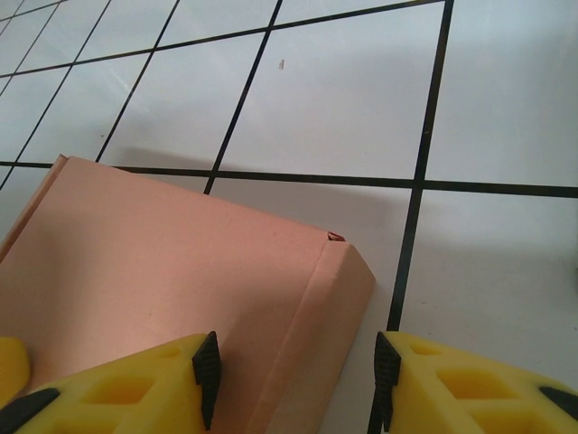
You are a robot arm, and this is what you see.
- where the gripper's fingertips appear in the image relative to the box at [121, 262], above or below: below
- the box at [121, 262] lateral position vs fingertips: 6.1 cm to the left
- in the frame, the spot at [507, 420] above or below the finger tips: below
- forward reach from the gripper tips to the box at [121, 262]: 3.7 cm
